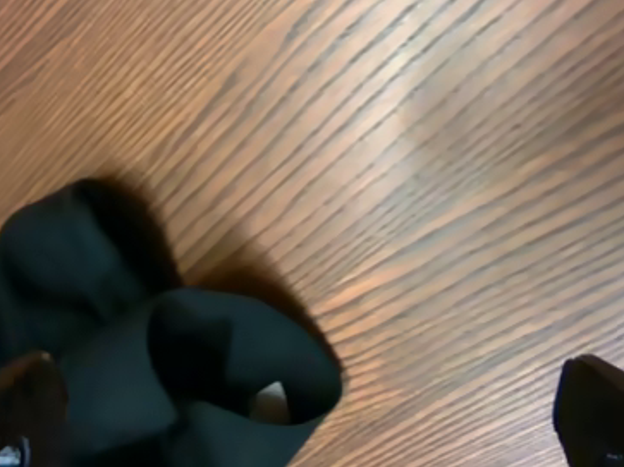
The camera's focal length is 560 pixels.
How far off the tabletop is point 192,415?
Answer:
4.2cm
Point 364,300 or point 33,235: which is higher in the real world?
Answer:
point 33,235
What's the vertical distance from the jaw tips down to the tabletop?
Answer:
18.4cm
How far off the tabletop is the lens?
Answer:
26.2cm
